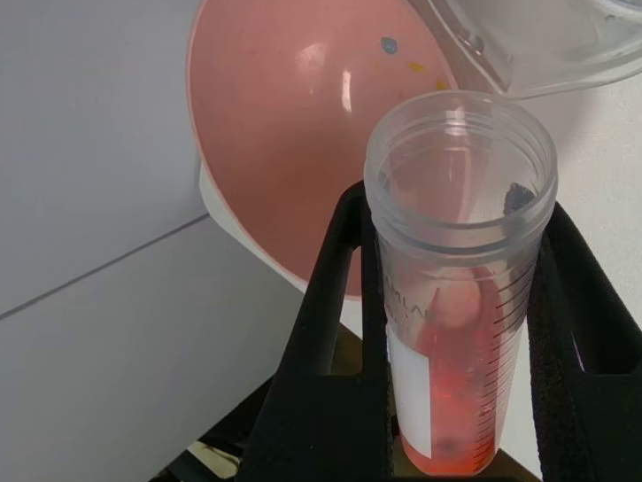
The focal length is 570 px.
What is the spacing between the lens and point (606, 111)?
0.742 feet

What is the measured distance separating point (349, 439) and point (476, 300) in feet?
0.145

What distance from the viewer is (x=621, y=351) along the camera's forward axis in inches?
3.07

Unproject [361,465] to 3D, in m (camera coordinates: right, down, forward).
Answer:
(0.005, 0.026, 0.068)

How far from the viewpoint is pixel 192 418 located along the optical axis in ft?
2.213

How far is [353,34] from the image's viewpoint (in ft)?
0.891

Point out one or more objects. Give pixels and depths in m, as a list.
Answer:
- pink bowl (284,108): 0.297 m

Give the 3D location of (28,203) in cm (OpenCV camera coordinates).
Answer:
(-15.6, -2.1, 33.3)

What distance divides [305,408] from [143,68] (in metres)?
0.304

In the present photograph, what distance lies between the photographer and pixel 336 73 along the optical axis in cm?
28.9

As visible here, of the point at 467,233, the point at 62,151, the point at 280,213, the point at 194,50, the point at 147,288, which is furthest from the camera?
the point at 147,288

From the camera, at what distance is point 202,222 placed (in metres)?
0.471

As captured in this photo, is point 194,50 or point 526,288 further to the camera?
point 194,50

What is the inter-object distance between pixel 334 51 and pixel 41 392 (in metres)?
0.321

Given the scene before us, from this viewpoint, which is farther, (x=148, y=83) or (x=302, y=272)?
(x=148, y=83)

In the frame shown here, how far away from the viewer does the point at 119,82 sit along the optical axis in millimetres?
332

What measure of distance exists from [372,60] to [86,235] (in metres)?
0.216

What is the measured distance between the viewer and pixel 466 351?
11.5 cm
